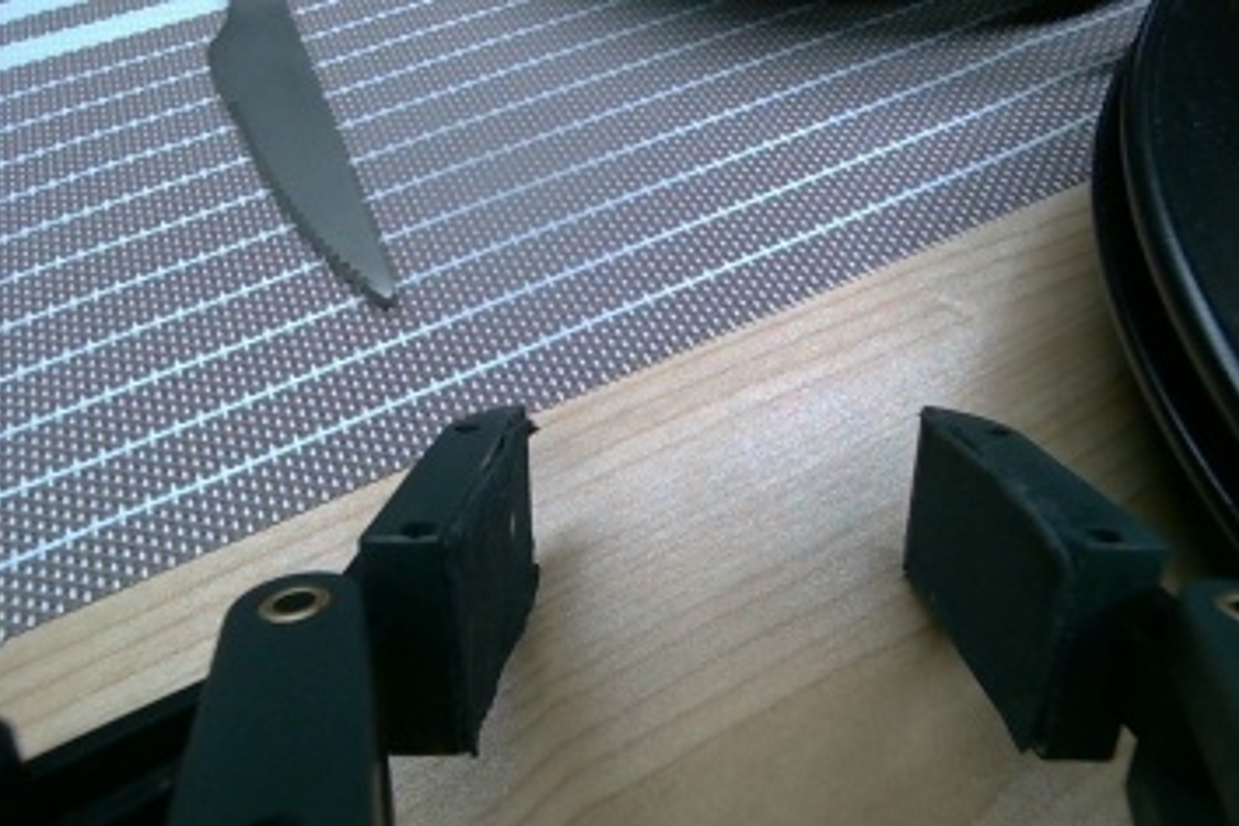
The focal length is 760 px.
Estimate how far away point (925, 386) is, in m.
0.122
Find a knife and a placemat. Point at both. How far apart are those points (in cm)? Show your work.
Knife: at (267, 85), depth ≈ 16.9 cm
Placemat: at (649, 166), depth ≈ 15.2 cm
Difference in the image plane ≈ 8.9 cm
Depth difference = 16.9 - 15.2 = 1.7 cm
Total distance = √(difference in the image plane² + depth difference²) = √(8.9² + 1.7²) = 9.1 cm
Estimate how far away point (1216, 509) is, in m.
0.083
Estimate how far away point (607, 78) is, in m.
0.167
